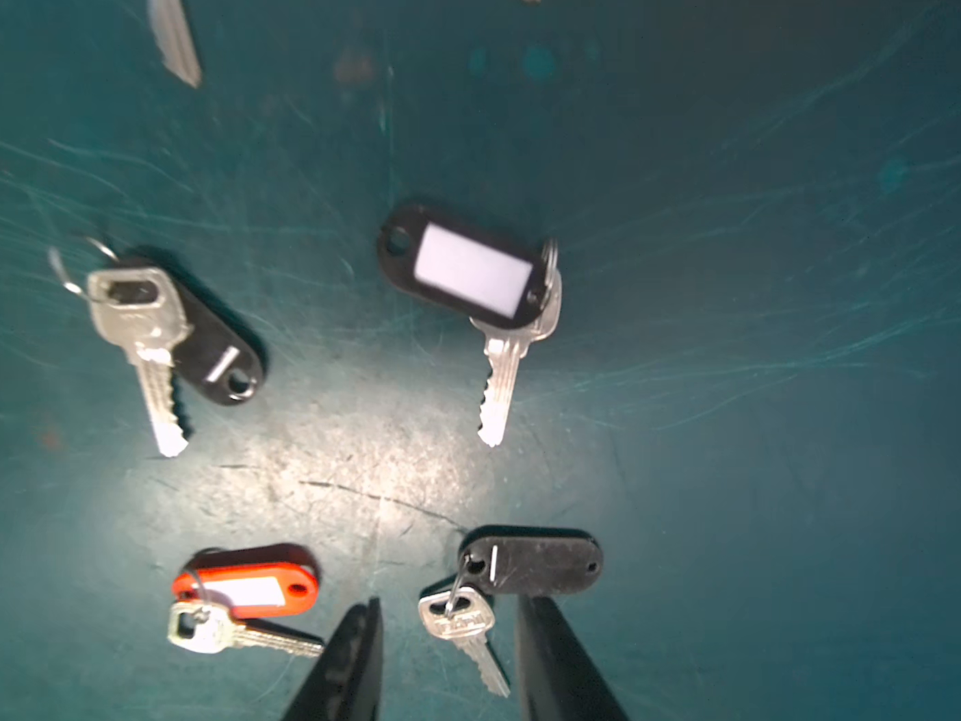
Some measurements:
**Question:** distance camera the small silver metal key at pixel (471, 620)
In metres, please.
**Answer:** 0.162 m

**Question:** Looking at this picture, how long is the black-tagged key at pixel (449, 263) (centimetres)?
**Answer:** 4.9 cm

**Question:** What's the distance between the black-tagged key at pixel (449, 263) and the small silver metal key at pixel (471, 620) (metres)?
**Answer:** 0.114 m

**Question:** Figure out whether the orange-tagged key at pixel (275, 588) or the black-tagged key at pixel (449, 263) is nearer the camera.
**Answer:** the black-tagged key

